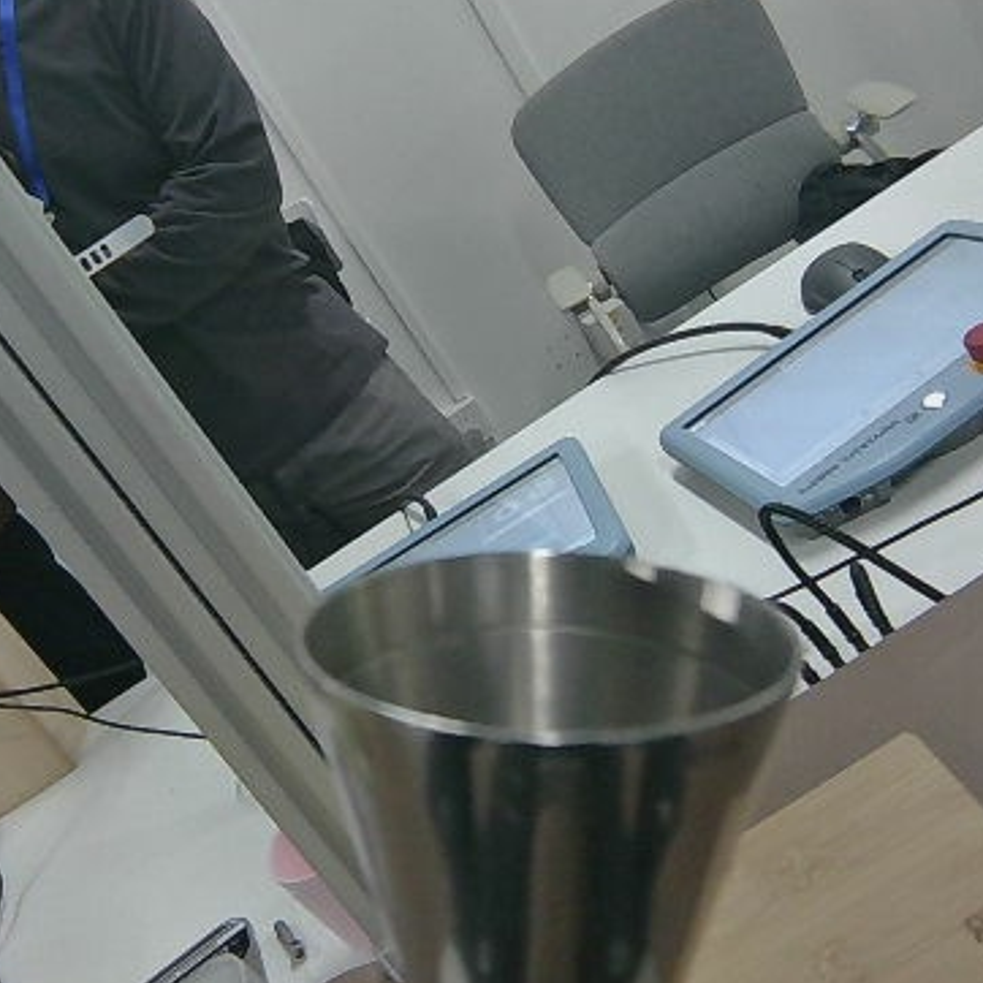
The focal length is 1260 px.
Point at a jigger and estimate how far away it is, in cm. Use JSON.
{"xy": [547, 873], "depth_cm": 14.9}
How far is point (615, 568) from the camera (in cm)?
25.5
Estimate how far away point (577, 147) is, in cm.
202.2
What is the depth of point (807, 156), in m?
2.005
